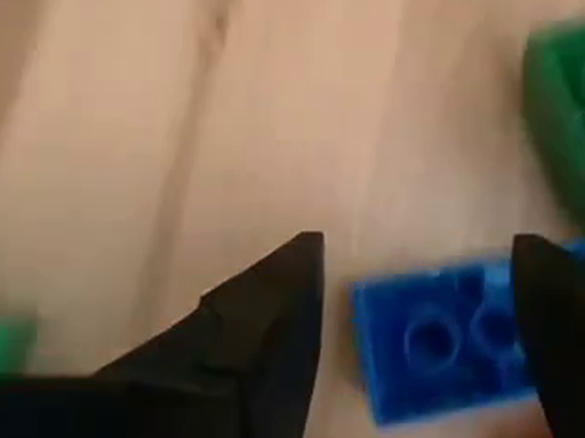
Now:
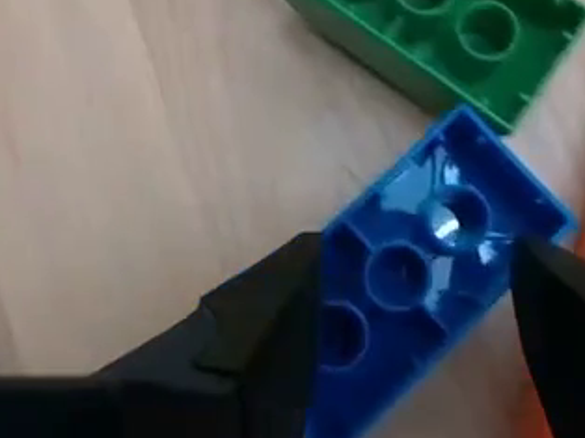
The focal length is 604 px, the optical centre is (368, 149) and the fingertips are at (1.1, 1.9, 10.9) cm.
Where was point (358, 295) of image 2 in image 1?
[465, 321]
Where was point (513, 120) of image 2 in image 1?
out of view
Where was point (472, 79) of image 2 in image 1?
out of view
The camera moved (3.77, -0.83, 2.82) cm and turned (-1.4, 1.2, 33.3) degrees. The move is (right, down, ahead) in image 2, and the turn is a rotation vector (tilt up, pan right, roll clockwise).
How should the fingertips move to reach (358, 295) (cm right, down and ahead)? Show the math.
Match in image 1: (465, 321)
Lens distortion: small
Corrected for the turn = (465, 321) rotated by (1.4, -1.2, -33.3) degrees = (526, 228)
Shift in x = 526 - 358 = 168 px
Pixels from centre = 526 - 368 = 158 px
Depth = (focal length × move right - pixels from centre × move ahead) / shift = (604 × 3.77 - 158 × 2.82) / 168 = (2277.08 - 445.56) / 168 = 1831.52 / 168 = 10.9 cm
Right of the camera = (x - centre x) × depth / focal length = (358 - 368) × 10.9 / 604 = -0.2 cm
Down from the camera = (y - centre y) × depth / focal length = (295 - 149) × 10.9 / 604 = 2.6 cm
Offset = (right, down, depth) - fingertips = (-0.2, 2.6, 10.9) - (1.1, 1.9, 10.9) = (-1.3, 0.7, 0.0) cm
Between the fingers? yes
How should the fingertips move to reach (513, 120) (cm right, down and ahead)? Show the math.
Match in image 1: out of view, so can't triangulate
Depth ≈ 11.7 cm
Right of the camera = (x - centre x) × depth / focal length = (513 - 368) × 11.7 / 604 = 2.8 cm
Down from the camera = (y - centre y) × depth / focal length = (120 - 149) × 11.7 / 604 = -0.6 cm
Offset = (right, down, depth) - fingertips = (2.8, -0.6, 11.7) - (1.1, 1.9, 10.9) = (1.7, -2.5, 0.8) cm
Between the fingers? no
